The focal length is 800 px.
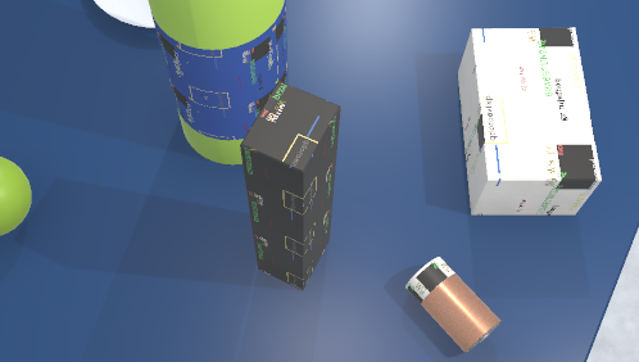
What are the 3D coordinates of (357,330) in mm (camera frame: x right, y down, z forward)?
(27, 107, 576)

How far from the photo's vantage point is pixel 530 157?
571 millimetres

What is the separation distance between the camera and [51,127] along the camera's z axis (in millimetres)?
645

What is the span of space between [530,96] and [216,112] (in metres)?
0.227

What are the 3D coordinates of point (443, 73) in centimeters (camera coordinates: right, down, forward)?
(10.2, -8.8, 67.4)

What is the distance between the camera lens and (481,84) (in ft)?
1.960

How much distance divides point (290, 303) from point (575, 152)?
22.7cm

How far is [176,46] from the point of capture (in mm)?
504

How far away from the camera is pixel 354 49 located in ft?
2.243

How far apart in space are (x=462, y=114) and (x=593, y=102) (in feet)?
0.350

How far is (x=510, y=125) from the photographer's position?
58.2cm

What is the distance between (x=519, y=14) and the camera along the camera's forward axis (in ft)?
2.302

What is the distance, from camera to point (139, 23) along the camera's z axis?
67.5 centimetres
